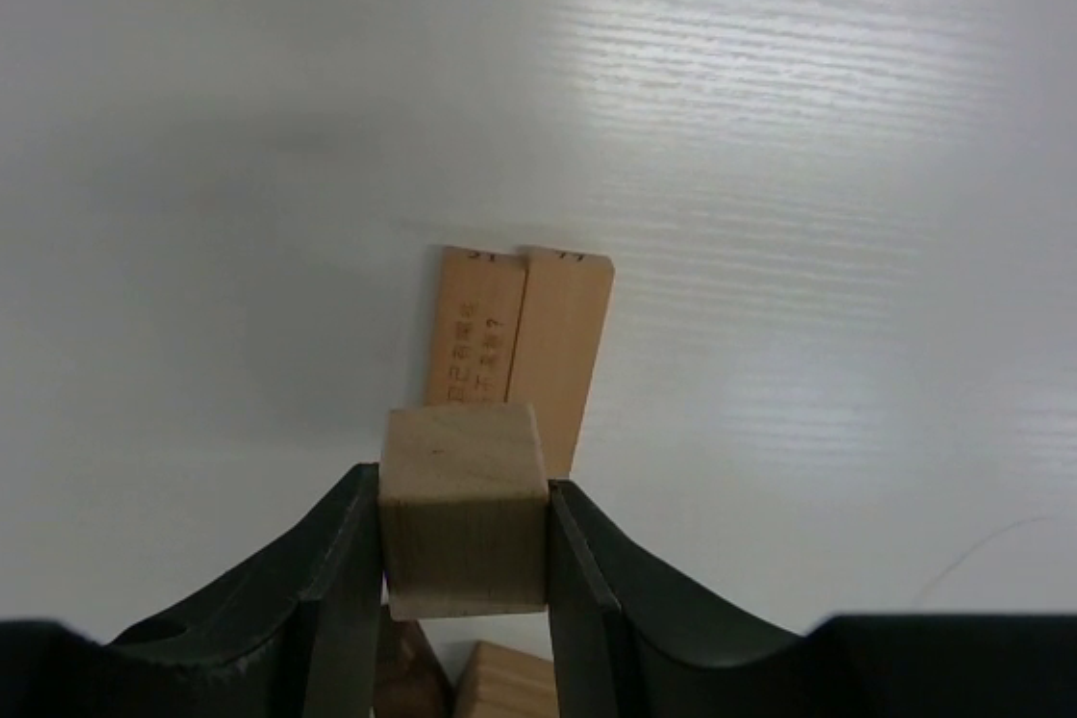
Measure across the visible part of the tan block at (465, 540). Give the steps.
Actual size ≈ 3.9 cm
Edges: (459, 407), (469, 615)
Apparent size = √((469 - 459)² + (615 - 407)²) = 208 px
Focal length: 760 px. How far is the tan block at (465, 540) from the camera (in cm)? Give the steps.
Depth = focal length × actual size / apparent size = 760 × 3.9 / 208 = 14.2 cm
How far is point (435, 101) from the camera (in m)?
0.21
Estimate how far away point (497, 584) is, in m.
0.14
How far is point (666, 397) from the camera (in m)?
0.24
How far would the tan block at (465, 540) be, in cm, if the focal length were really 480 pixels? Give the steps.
Depth = focal length × actual size / apparent size = 480 × 3.9 / 208 = 9.0 cm
